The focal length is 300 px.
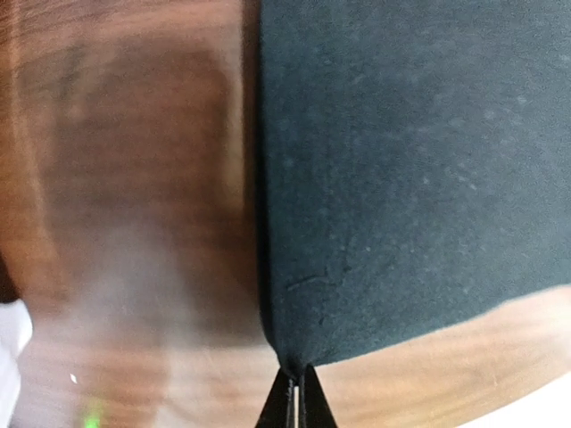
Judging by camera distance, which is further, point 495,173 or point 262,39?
point 495,173

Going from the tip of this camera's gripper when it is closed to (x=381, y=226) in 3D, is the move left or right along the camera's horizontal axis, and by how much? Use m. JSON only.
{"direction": "right", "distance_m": 0.027}

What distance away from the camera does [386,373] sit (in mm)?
124

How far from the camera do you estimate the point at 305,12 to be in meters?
0.066

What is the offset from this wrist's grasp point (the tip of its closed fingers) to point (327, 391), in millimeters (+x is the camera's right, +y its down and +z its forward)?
(15, 25, 30)

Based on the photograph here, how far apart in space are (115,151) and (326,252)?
6.9 cm

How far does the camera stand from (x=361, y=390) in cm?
12.7

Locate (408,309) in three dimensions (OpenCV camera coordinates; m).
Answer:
(0.045, 0.034, 0.108)

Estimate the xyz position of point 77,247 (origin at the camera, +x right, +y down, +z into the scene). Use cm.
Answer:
(-7.0, 0.8, 8.0)

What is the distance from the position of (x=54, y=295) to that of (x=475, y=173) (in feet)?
0.515

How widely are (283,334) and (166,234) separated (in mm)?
52

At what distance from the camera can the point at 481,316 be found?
12.0 centimetres

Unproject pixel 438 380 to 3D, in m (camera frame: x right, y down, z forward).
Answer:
(0.080, 0.086, 0.137)

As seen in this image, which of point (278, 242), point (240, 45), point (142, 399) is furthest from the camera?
point (142, 399)

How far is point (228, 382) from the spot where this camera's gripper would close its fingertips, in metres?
0.036

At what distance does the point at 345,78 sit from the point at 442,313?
99 mm

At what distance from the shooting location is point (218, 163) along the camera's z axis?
0.253ft

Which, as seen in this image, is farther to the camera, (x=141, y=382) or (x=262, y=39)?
(x=141, y=382)

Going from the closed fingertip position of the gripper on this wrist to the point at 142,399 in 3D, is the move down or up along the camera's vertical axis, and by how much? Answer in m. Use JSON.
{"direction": "down", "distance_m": 0.029}

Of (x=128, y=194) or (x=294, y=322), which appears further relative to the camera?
(x=294, y=322)

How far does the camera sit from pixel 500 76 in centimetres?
7.9

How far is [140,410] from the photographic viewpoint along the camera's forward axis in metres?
0.116

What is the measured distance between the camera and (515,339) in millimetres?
138

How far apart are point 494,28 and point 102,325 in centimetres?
17.8

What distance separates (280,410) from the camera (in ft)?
0.213

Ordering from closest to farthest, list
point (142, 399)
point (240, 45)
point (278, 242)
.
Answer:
point (240, 45)
point (278, 242)
point (142, 399)

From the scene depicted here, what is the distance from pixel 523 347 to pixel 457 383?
0.055 metres
